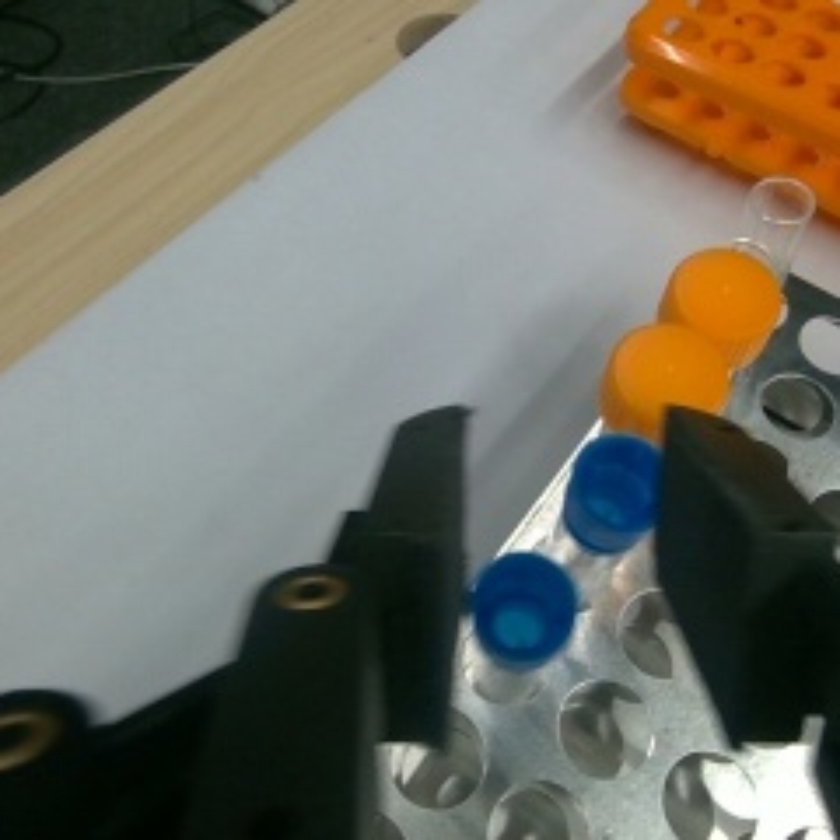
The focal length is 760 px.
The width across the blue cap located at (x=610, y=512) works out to 1cm.
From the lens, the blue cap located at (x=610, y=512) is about 10cm away.
